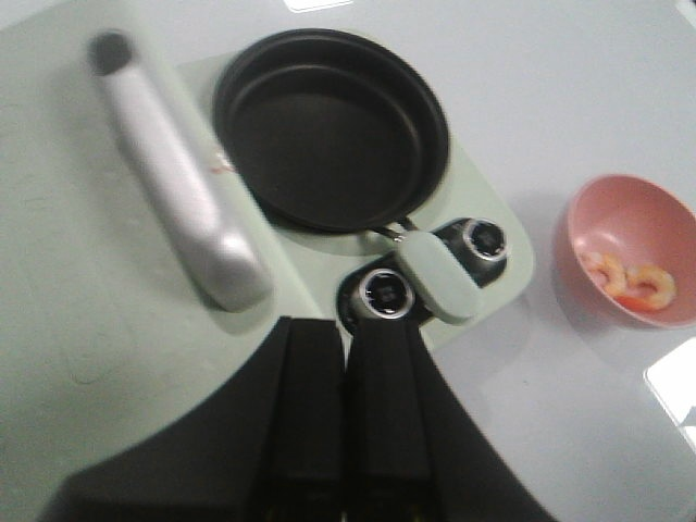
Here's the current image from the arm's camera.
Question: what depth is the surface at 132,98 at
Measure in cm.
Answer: 21.1 centimeters

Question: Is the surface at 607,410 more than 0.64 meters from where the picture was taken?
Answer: No

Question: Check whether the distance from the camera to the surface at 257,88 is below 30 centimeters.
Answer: No

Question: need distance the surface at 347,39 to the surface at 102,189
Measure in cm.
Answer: 24.5 centimeters

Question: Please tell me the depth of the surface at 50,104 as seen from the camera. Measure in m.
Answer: 0.242 meters

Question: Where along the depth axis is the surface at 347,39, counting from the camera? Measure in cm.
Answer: 41.0 centimeters

